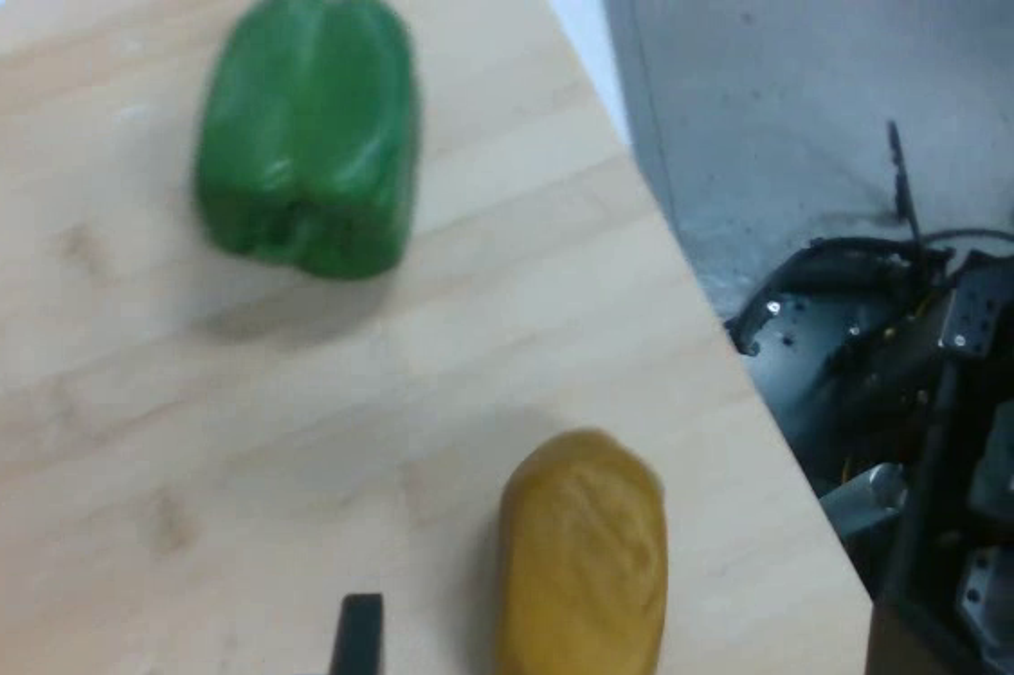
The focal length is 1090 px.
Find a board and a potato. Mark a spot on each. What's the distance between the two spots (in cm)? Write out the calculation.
Board: pixel (78, 468), depth: about 35.0 cm
Potato: pixel (582, 582), depth: about 29.5 cm
Difference in the image plane: about 15.7 cm
Depth difference = 35.0 - 29.5 = 5.5 cm
Distance = sqrt(difference in the image plane^2 + depth difference^2) = sqrt(15.7^2 + 5.5^2) = 16.6 cm
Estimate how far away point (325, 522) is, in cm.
35.1
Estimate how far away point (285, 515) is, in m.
0.351
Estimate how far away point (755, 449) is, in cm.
36.6
